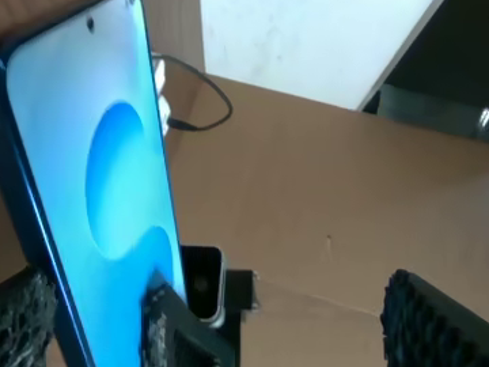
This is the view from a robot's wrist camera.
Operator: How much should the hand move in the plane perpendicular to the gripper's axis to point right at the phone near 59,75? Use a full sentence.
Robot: Along its own axes, the gripper should go toward the phone near 59,75 by 3.4 cm to the left and 4.3 cm up.
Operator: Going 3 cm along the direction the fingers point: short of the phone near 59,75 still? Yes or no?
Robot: No
